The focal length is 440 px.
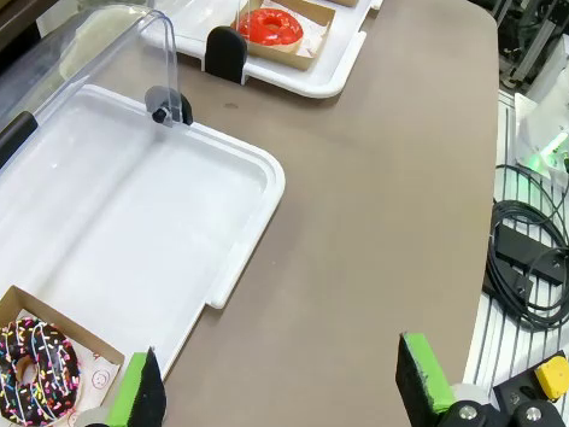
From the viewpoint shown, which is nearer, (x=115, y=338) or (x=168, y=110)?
(x=115, y=338)

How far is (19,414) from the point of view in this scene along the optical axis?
0.277 m

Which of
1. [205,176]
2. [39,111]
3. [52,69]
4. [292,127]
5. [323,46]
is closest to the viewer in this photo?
[39,111]

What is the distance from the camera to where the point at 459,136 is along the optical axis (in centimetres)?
57.6

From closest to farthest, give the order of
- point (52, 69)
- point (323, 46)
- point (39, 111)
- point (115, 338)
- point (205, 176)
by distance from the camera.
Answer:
1. point (39, 111)
2. point (52, 69)
3. point (115, 338)
4. point (205, 176)
5. point (323, 46)

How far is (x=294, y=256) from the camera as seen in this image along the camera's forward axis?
1.435ft

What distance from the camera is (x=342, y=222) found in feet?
1.539

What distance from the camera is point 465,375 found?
1.789 feet

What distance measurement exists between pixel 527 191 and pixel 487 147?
24.4cm

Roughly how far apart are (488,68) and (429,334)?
518 mm

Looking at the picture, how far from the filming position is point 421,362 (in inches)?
4.58

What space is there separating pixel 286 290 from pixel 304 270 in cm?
2.9

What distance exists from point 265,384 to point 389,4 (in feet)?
2.290

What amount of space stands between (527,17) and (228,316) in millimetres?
2448

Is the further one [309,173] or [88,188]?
[309,173]

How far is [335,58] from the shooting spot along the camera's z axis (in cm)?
60.4

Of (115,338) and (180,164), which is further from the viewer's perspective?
(180,164)

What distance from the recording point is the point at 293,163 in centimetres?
50.1

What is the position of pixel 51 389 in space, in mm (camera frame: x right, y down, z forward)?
(-183, 138, 291)

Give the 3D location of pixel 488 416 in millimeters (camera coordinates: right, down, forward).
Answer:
(52, 51, 93)

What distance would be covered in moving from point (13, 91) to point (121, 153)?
0.655 ft

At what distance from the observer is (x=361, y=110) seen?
56.7 cm

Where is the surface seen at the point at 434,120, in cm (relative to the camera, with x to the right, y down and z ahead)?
(21.2, -13.2, 58.4)
